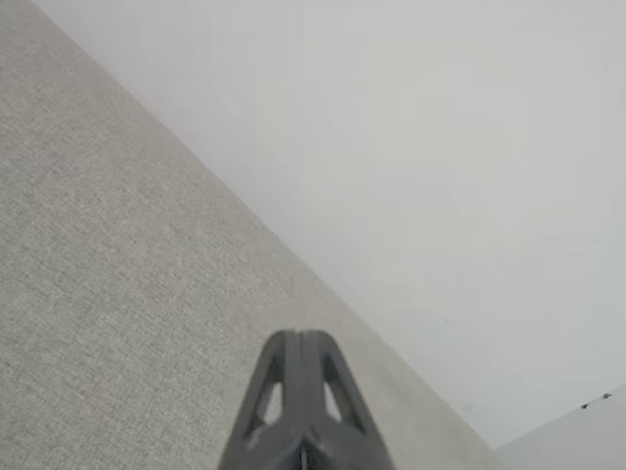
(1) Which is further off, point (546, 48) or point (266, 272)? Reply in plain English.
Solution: Comparing how far point (546, 48) and point (266, 272) are from the camera, the farther is point (546, 48).
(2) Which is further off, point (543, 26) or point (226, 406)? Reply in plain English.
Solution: Comparing how far point (543, 26) and point (226, 406) are from the camera, the farther is point (543, 26).
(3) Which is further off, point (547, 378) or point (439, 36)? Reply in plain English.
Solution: Comparing how far point (547, 378) and point (439, 36) are from the camera, the farther is point (547, 378).
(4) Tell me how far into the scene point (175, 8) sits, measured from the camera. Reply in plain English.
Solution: By my estimate, point (175, 8) is 57.2 centimetres from the camera.
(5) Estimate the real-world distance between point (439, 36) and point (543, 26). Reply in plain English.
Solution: Measured in 3D, the distance from point (439, 36) to point (543, 26) is 10.5 centimetres.
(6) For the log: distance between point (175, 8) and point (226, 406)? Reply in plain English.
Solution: Point (175, 8) and point (226, 406) are 43.5 centimetres apart.
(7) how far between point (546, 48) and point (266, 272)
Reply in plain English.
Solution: The distance of point (546, 48) from point (266, 272) is about 40.1 centimetres.
